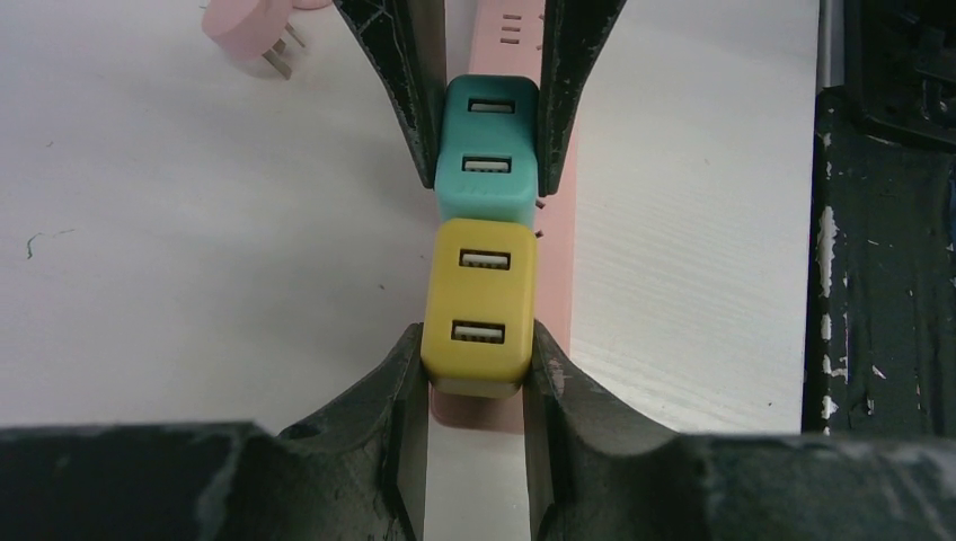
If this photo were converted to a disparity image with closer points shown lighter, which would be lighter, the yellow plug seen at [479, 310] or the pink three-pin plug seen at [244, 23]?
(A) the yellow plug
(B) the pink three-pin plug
(A)
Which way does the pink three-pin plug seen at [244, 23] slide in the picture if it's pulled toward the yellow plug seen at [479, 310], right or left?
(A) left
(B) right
(B)
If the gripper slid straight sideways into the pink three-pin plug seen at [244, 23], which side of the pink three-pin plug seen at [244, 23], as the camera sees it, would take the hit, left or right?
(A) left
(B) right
(B)
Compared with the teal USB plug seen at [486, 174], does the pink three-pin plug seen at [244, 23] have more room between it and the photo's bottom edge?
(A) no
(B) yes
(B)
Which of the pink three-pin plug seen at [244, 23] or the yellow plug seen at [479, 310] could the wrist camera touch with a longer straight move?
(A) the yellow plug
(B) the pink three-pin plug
(B)
